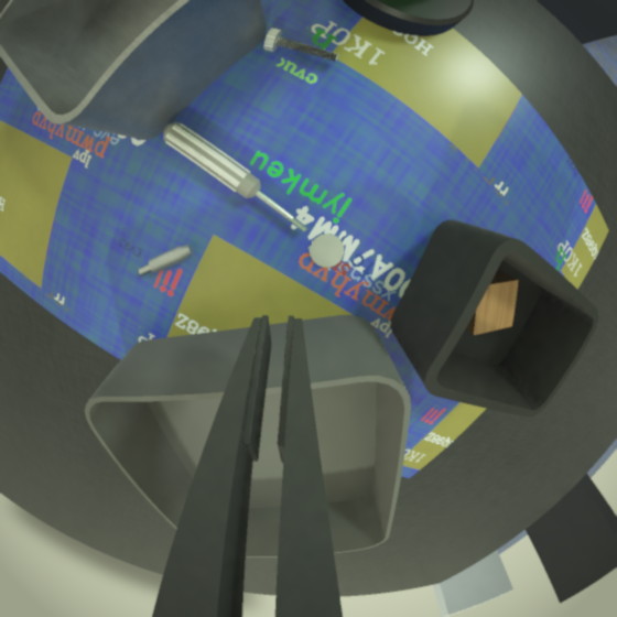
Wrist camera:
Operator: the depth at the screwdriver at pixel (222, 166)?
Robot: 136mm.
Operator: the plug at pixel (166, 259) further than 380mm from cam
(yes/no)
Robot: No.
Operator: Estimate the camera's range to the cube at pixel (496, 305).
Robot: 150mm.
Operator: In this picture, how far from the camera is the bin at pixel (497, 357)?
Robot: 205mm.
